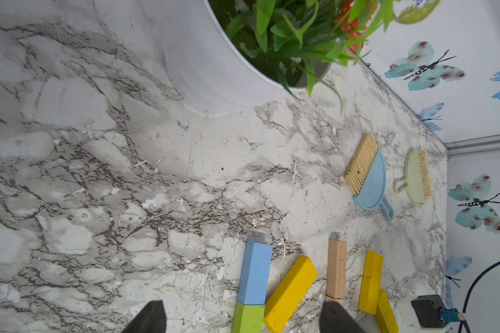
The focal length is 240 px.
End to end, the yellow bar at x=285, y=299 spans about 9.3 cm.
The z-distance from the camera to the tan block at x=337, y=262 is 34.2 cm.
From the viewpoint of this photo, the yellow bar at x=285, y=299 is 27.9 cm away.
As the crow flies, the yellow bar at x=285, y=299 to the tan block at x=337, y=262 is 10.8 cm.
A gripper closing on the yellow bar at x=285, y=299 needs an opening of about 3.4 cm.
